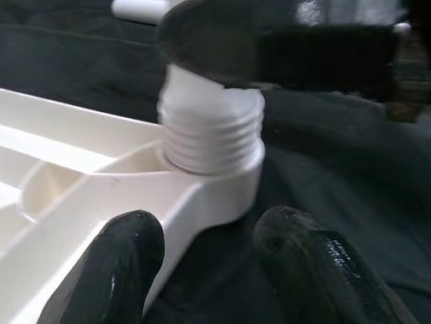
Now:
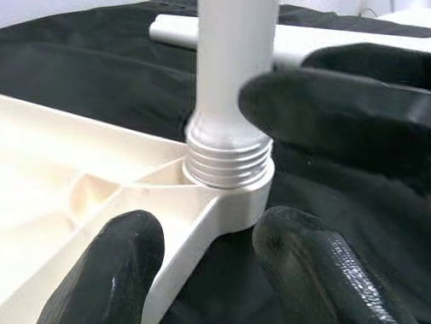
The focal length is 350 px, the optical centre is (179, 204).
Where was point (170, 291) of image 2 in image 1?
hidden
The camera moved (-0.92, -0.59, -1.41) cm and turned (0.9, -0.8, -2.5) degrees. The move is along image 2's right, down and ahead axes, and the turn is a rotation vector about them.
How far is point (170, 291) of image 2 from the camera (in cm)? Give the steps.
In image 1: hidden, so can't triangulate
Depth by eye ≈ 16.2 cm
